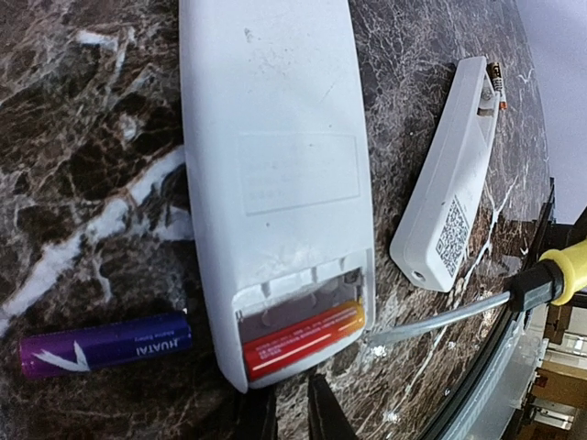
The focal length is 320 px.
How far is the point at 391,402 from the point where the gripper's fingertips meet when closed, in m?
0.089

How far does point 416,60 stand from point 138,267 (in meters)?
0.156

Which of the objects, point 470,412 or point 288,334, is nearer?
point 288,334

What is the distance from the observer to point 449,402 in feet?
0.670

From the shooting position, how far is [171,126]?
0.074 meters

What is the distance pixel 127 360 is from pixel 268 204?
49mm

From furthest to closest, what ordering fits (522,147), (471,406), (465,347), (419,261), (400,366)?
(522,147), (471,406), (465,347), (400,366), (419,261)

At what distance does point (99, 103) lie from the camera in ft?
0.205

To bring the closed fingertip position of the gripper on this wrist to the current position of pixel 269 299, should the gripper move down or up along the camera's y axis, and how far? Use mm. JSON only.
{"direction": "up", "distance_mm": 36}

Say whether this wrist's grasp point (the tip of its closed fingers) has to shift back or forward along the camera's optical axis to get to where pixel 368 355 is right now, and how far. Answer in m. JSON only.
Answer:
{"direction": "forward", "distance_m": 0.035}

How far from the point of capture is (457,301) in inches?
7.13

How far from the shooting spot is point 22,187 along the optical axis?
0.054m

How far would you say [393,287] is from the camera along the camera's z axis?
13.4cm

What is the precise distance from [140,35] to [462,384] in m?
0.308

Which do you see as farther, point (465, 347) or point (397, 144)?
point (465, 347)

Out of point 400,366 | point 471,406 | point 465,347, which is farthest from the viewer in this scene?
point 471,406

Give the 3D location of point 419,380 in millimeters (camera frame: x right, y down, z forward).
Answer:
(81, 97, 162)

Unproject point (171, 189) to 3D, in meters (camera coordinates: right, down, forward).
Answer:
(-0.029, -0.008, 0.075)

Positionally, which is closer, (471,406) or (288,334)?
(288,334)

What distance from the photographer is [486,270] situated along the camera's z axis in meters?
0.215

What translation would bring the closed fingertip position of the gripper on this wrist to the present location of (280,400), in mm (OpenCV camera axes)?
(-4, 10, 8)

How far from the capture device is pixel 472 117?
0.136 meters

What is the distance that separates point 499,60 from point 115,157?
346 millimetres

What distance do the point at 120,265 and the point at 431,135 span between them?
0.150 m

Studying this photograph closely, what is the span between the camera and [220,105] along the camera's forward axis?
62 millimetres

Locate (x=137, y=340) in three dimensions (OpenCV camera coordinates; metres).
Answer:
(-0.034, 0.027, 0.063)

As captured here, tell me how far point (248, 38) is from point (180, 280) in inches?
2.46
